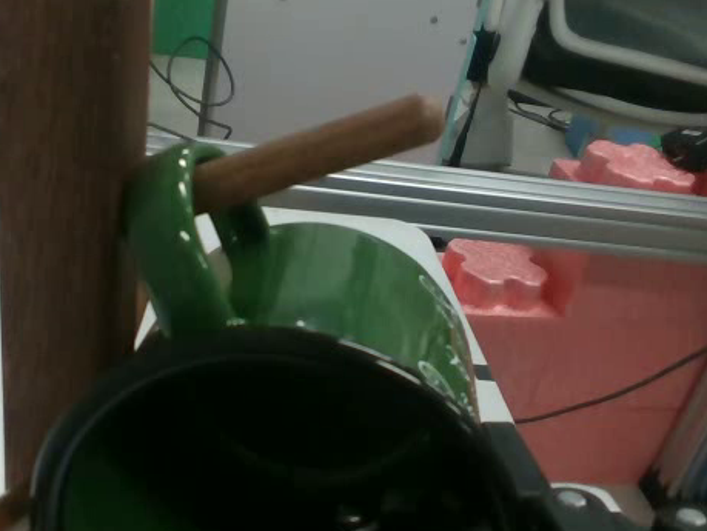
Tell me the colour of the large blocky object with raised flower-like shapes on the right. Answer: It is pinkish red.
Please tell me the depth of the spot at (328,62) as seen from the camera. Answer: 1130 mm.
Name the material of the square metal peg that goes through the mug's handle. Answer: The peg through the handle isn't square metal; it is a rounded wooden one.
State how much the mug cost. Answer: Can't tell from the photo.
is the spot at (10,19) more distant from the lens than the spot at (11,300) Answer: No.
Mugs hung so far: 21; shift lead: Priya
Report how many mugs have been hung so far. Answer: So far, 21 mugs have been hung.
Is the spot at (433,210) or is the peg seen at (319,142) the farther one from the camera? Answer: The spot at (433,210).
